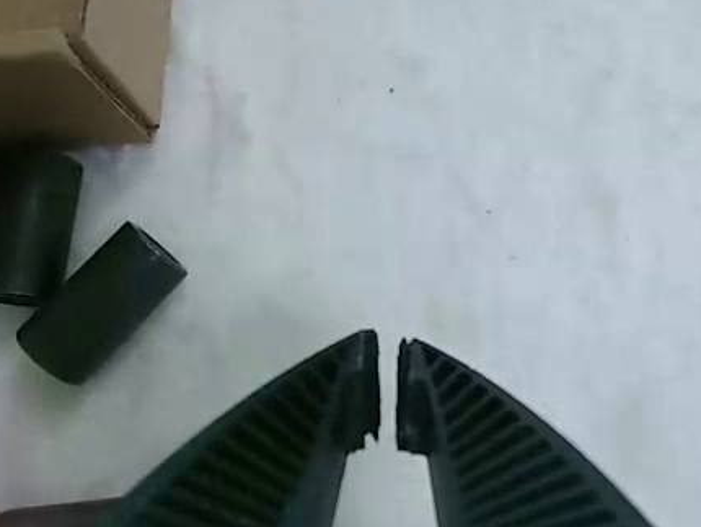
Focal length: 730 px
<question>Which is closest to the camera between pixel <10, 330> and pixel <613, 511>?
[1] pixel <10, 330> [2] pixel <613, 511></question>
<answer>[2] pixel <613, 511></answer>
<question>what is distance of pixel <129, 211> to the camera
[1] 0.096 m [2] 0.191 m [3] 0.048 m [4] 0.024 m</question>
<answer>[2] 0.191 m</answer>
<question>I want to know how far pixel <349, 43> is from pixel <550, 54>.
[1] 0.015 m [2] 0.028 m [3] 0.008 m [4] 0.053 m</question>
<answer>[4] 0.053 m</answer>
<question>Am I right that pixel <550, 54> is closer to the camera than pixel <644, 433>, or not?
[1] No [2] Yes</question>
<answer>[1] No</answer>
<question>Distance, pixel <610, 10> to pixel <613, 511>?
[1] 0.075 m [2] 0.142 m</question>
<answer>[2] 0.142 m</answer>
